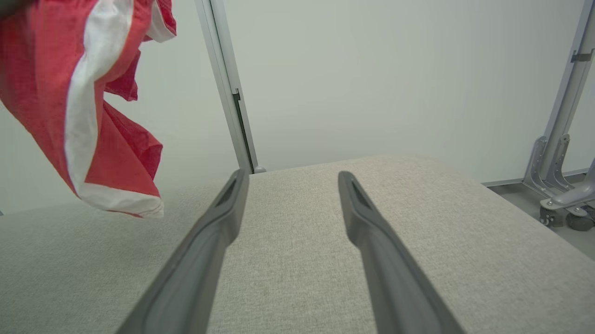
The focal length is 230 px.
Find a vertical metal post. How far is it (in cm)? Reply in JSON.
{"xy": [228, 93], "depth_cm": 65.1}
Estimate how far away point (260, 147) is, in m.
0.726
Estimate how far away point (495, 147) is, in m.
0.757
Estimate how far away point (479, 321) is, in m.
0.170
